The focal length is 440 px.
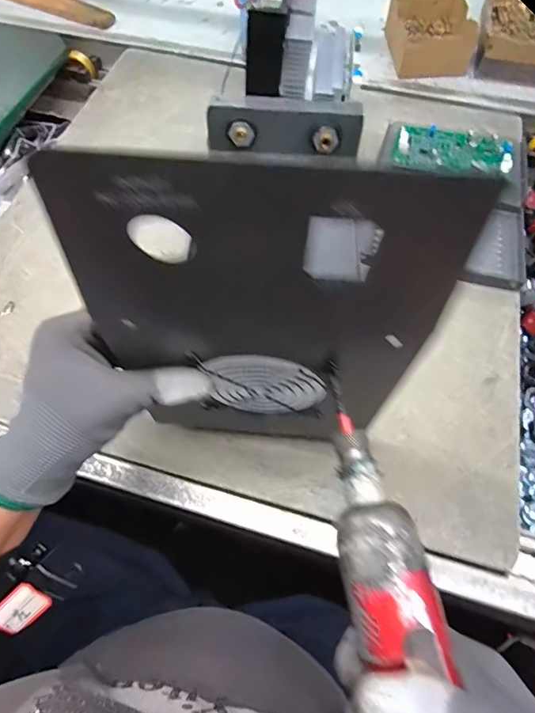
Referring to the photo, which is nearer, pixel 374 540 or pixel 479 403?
pixel 374 540

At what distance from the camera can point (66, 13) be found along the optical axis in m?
0.711

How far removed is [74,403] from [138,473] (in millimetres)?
143

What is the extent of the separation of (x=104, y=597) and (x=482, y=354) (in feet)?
1.540

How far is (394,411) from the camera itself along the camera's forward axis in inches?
16.11

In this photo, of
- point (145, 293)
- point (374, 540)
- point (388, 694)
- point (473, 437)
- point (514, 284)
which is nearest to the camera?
point (388, 694)

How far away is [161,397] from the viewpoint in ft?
0.864

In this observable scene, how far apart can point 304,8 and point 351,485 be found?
1.709 ft

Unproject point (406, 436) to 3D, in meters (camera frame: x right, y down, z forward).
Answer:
(0.125, 0.072, 0.398)

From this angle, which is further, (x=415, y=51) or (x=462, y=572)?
(x=415, y=51)

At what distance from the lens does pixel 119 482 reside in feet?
1.224

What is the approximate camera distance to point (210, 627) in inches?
15.61

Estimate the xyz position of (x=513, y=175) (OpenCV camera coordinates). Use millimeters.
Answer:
(288, -212, 519)

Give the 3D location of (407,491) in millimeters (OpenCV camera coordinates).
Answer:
(118, 115, 376)

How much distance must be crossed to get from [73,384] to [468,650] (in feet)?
0.793

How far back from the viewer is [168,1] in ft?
2.447

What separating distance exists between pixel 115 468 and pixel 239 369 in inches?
6.90

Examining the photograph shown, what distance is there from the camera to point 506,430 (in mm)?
407

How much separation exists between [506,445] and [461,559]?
11.4 cm

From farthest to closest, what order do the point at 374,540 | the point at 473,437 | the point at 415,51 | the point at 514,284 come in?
1. the point at 415,51
2. the point at 514,284
3. the point at 473,437
4. the point at 374,540

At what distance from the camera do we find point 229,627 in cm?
39.6

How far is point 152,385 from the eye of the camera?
262mm

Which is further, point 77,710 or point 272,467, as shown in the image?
point 272,467
